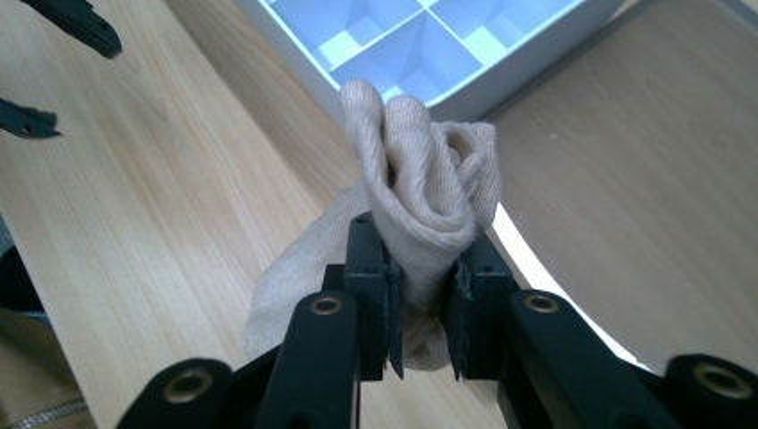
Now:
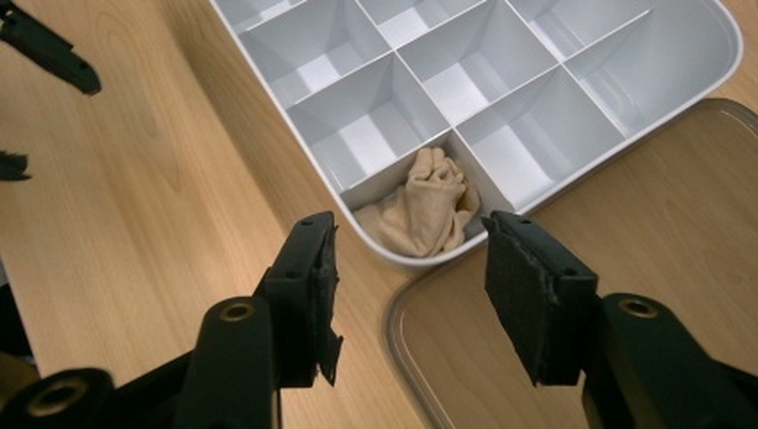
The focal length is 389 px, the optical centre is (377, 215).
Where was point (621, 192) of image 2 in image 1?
[600, 76]
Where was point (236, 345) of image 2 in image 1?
on the gripper
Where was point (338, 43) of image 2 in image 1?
out of view
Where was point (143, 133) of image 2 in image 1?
[127, 70]
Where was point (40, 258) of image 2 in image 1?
[33, 195]
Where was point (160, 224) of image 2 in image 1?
[149, 151]
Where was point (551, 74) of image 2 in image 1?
out of view
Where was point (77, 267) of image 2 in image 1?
[71, 199]
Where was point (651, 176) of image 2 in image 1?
[628, 59]
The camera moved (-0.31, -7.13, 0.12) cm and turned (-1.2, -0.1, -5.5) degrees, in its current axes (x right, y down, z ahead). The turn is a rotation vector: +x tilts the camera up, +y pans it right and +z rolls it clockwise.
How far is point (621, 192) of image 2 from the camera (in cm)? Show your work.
Match in image 1: (600, 76)
Lens distortion: small
With the camera's turn undone = (600, 76) rotated by (1.2, 0.1, 5.5) degrees = (615, 89)
Disparity in y = 89 − 192 = -103 px
Pixels from centre = 89 − 215 = -126 px
Depth = (focal length × move down − pixels from centre × move ahead) / disparity = (389 × (-7.13) − (-126) × 0.12) / (-103) = (-2773.57 − (-15.12)) / (-103) = -2758.45 / (-103) = 26.8 cm
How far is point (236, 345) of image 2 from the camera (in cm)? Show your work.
Match in image 1: it moves with the camera, so can't triangulate
Depth by eye ≈ 5.9 cm
